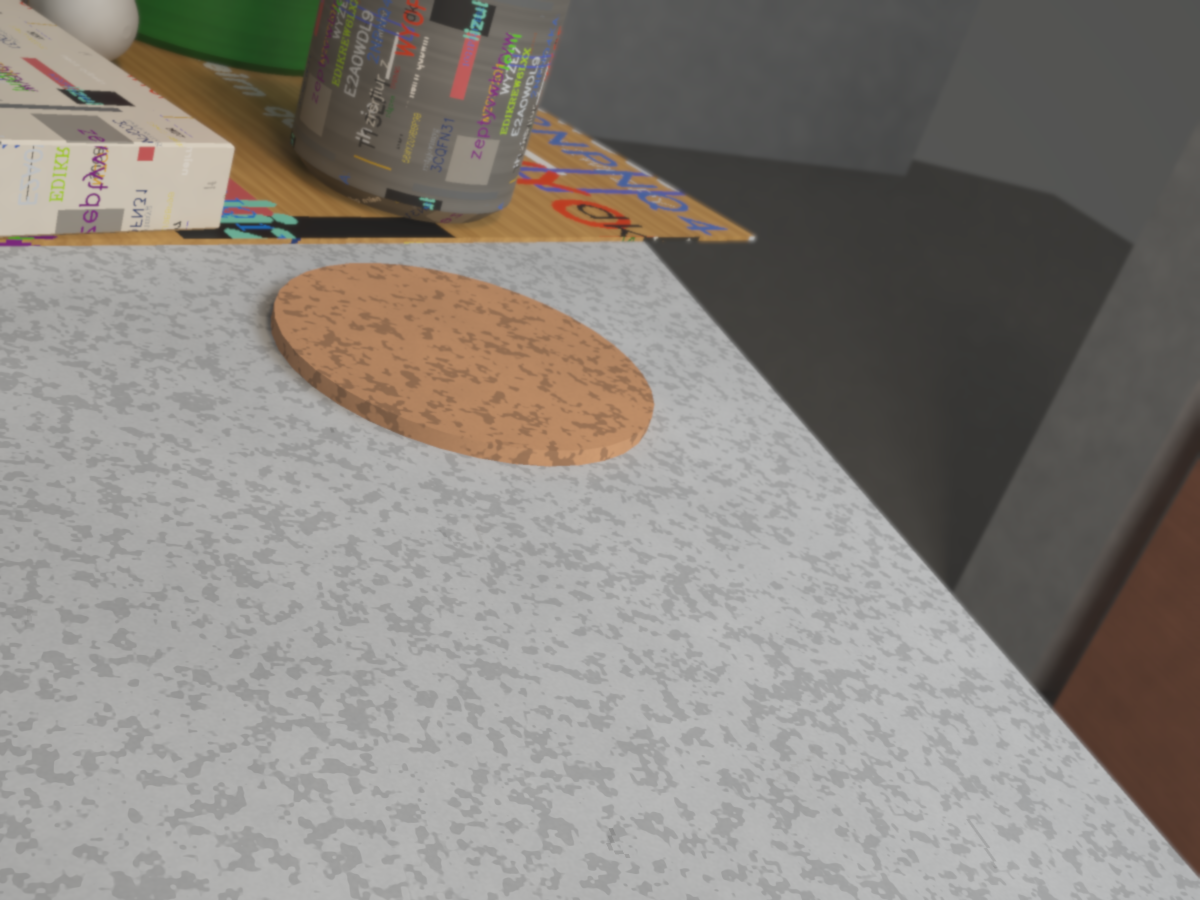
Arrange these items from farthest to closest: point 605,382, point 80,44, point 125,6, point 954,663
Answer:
point 125,6 > point 80,44 > point 605,382 > point 954,663

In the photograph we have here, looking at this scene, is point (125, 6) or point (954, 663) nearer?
point (954, 663)

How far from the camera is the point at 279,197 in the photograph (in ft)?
1.246

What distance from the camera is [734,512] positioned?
0.301 meters

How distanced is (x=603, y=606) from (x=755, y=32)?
4.726 metres

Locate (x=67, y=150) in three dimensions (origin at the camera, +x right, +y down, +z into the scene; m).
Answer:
(-0.120, -0.067, 0.302)

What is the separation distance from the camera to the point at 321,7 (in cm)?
38.7

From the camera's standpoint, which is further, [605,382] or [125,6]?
[125,6]

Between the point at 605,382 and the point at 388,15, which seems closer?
the point at 605,382

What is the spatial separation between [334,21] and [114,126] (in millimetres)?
84

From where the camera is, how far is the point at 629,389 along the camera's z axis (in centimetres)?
33.3

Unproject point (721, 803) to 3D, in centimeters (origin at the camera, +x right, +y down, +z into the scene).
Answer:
(1.9, 5.6, 21.1)

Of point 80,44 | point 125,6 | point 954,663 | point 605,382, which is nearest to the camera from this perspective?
point 954,663

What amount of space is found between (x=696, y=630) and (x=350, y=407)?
0.293ft

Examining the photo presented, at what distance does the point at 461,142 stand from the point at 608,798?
9.19 inches

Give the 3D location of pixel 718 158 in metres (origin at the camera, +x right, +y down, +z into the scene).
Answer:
(0.426, -1.048, 4.829)

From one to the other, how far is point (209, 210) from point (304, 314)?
51 mm

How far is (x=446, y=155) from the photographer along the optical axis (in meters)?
0.386

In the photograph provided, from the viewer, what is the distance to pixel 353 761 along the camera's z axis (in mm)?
194

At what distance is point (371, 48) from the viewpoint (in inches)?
14.68

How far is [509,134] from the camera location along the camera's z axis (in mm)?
396

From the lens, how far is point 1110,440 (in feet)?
6.765

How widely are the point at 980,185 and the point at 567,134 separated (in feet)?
19.012
